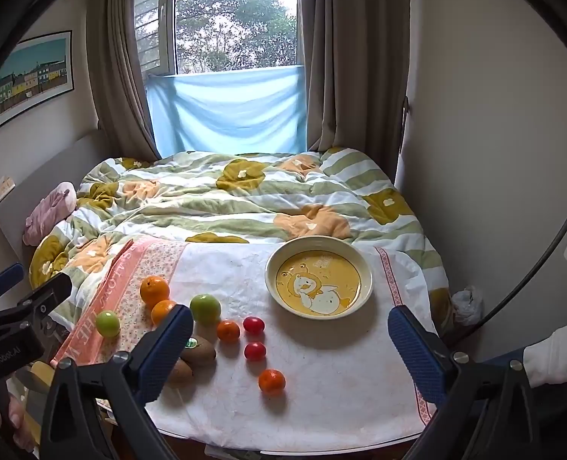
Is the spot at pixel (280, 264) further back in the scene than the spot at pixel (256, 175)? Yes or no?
no
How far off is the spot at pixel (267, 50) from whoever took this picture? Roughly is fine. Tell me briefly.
46 in from the camera.
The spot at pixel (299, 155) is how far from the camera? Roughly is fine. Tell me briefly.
It's 52 in away.
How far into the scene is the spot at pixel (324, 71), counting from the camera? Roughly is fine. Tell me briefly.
About 41 in from the camera.
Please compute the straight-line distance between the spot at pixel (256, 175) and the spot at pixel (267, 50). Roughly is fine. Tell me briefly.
Around 37 in.
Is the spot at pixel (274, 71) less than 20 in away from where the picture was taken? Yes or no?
no
